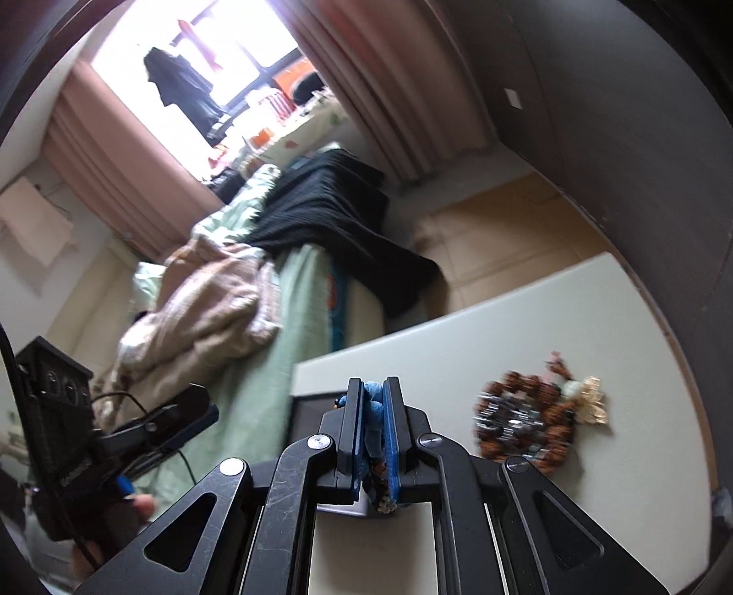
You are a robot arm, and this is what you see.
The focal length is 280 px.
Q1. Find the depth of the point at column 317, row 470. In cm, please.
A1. Somewhere near 6.9 cm.

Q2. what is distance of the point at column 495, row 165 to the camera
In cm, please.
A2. The depth is 117.7 cm.

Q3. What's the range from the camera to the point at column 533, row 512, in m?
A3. Maybe 0.044 m.

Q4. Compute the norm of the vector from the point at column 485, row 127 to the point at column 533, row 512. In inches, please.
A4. I'd say 64.6 in.

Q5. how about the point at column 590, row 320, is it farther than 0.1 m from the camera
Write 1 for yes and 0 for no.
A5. 1

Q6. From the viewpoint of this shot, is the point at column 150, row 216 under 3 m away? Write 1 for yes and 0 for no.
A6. 1

